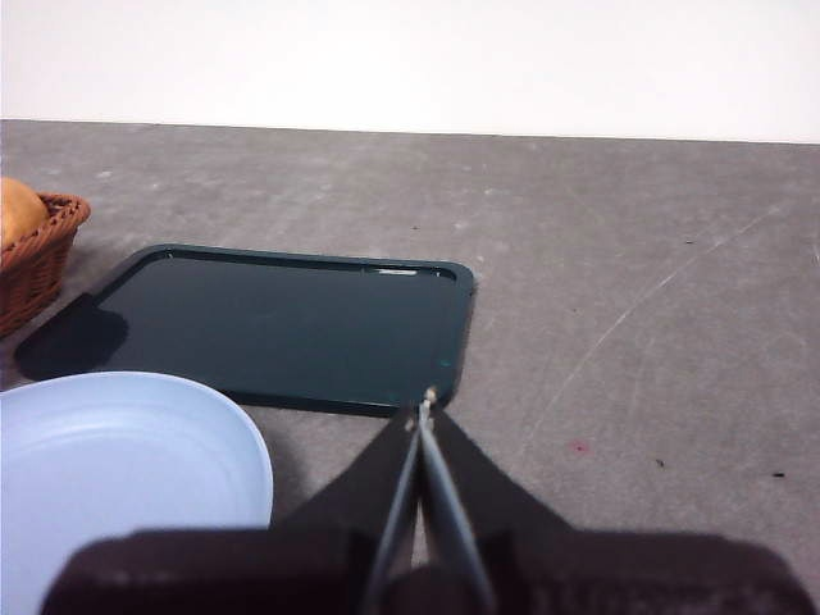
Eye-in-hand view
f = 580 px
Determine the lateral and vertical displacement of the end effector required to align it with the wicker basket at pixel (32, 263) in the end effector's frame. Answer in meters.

Shift 0.242 m left and 0.034 m down.

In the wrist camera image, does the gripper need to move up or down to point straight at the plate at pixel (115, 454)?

Go down.

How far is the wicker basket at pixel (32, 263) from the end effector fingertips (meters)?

Roughly 0.345 m.

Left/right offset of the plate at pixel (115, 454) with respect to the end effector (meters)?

0.153 m left, roughly.

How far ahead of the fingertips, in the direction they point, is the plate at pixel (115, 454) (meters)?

Close to 0.140 m.

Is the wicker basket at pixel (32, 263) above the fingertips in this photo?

Yes.

